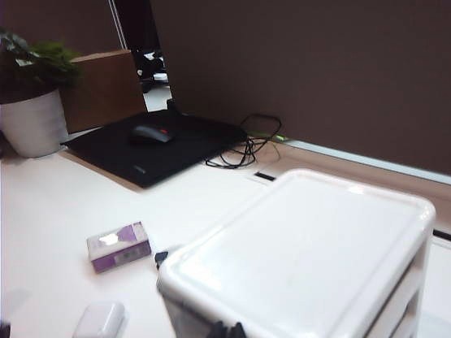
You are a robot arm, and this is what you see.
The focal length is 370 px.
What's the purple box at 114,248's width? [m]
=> 0.050 m
